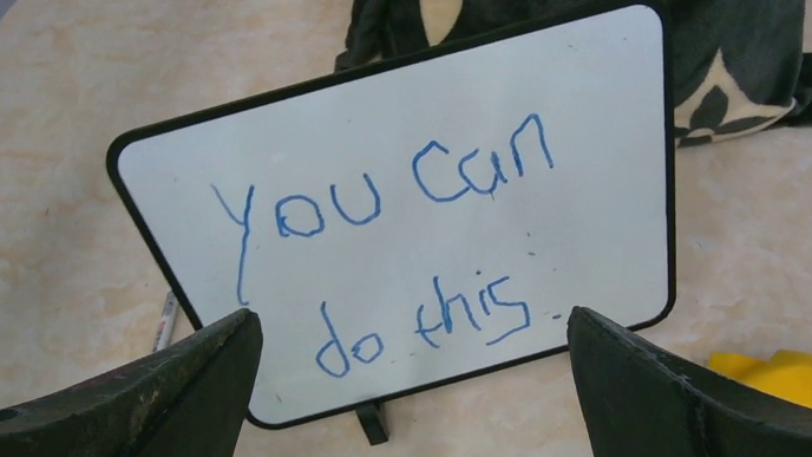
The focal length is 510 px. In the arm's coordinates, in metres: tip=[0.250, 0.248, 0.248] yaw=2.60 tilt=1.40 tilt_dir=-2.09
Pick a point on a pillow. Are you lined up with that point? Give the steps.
Pillow: at (753, 85)
Spot straight below the gripper: (456, 451)
Offset right in the image ≈ 0.240 m
Offset up in the image ≈ 0.249 m
Image right, in the arm's axes = (cos(yaw), sin(yaw)) = (cos(2.60), sin(2.60)) = (-0.857, 0.516)
Image up, in the arm's axes = (-sin(yaw), cos(yaw)) = (-0.516, -0.857)
Move = offset right · image right + offset up · image up = 0.240 · (-0.857, 0.516) + 0.249 · (-0.516, -0.857) = (-0.334, -0.090) m
Target = tip + move = (0.250, 0.248) + (-0.334, -0.090) = (-0.084, 0.158) m
Length of the move = √((-0.334)² + (-0.090)²) = 0.346 m
Lined up (within 0.02 m)? 0.346 ≥ 0.02, so no
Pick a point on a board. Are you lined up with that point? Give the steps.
Board: at (412, 202)
Spot straight below the gripper: (456, 451)
Offset right in the image ≈ -0.014 m
Offset up in the image ≈ 0.109 m
Image right, in the arm's axes = (cos(yaw), sin(yaw)) = (cos(2.60), sin(2.60)) = (-0.857, 0.516)
Image up, in the arm's axes = (-sin(yaw), cos(yaw)) = (-0.516, -0.857)
Move = offset right · image right + offset up · image up = -0.014 · (-0.857, 0.516) + 0.109 · (-0.516, -0.857) = (-0.044, -0.101) m
Target = tip + move = (0.250, 0.248) + (-0.044, -0.101) = (0.206, 0.147) m
Length of the move = √((-0.044)² + (-0.101)²) = 0.110 m
Lined up (within 0.02 m)? 0.110 ≥ 0.02, so no
